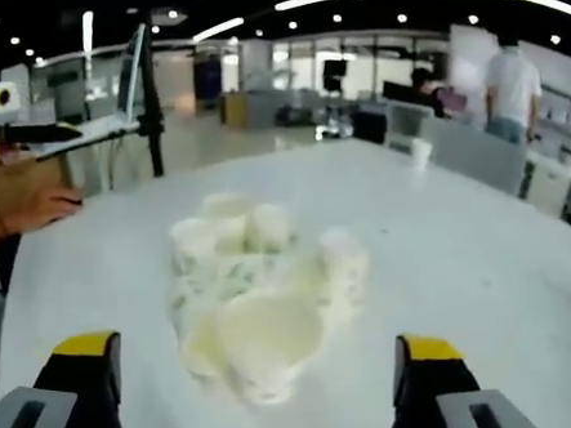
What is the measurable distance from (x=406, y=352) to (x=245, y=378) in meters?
0.115

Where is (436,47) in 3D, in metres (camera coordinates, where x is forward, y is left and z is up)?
(3.869, -2.939, 3.104)

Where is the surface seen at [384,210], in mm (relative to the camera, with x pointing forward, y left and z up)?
(526, -200, 7)

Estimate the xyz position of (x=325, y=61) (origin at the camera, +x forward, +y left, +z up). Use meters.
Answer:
(4.267, -0.766, 2.683)

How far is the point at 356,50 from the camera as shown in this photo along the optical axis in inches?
186.96

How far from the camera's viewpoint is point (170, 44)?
14.915ft

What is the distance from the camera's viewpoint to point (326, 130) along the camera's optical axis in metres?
5.099

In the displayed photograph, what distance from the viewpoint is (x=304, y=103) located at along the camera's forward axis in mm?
5388

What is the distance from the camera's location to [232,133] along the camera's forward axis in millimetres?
4873

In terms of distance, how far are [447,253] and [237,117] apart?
17.031 ft

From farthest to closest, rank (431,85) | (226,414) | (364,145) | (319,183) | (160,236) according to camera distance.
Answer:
1. (431,85)
2. (364,145)
3. (319,183)
4. (160,236)
5. (226,414)

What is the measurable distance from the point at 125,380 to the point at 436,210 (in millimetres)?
613

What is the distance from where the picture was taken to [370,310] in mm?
292

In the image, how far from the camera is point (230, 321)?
18.0 centimetres

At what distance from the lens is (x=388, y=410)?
17.9cm

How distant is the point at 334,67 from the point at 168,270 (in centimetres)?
475.9

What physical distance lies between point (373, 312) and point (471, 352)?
0.133 meters

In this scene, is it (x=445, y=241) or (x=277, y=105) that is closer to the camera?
(x=445, y=241)

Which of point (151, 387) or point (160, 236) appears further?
point (160, 236)

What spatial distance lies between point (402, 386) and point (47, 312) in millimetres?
377

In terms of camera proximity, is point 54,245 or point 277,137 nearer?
point 54,245

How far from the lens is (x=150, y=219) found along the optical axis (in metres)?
0.454

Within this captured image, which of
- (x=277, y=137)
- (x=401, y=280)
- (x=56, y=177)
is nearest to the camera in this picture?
(x=401, y=280)
